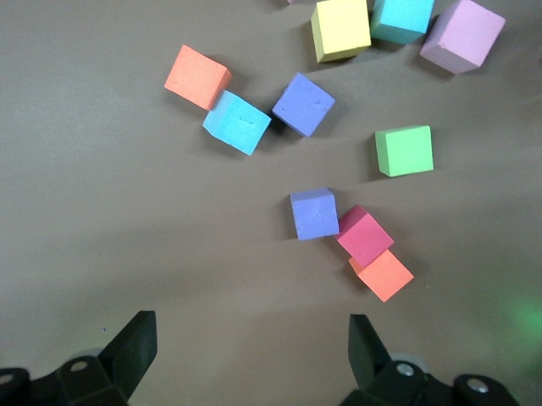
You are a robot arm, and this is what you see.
**Question:** Would a gripper moving from the orange block at x=196, y=78 to the purple cube at x=303, y=105 need to go leftward in the frame?
**Answer:** No.

**Question:** If a spotlight sweeping sideways lit the orange block at x=196, y=78 first and then the purple cube at x=303, y=105, which way was it moving, right or left?
**Answer:** Right.

